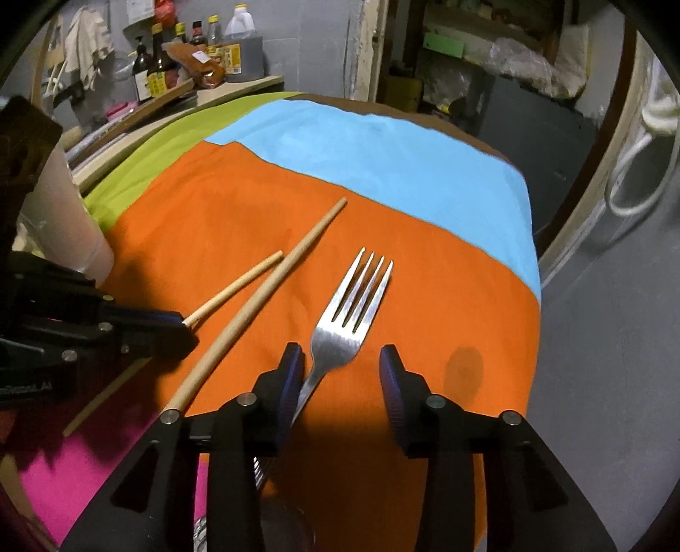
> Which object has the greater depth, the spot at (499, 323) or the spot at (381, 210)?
spot at (381, 210)
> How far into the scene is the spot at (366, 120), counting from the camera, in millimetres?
270
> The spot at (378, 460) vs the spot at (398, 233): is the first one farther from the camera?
no
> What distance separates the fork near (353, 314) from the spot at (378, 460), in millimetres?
74
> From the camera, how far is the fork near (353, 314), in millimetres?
135
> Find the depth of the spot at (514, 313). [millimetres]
137
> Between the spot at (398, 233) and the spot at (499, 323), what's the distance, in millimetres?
87
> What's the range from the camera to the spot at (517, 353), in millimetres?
124
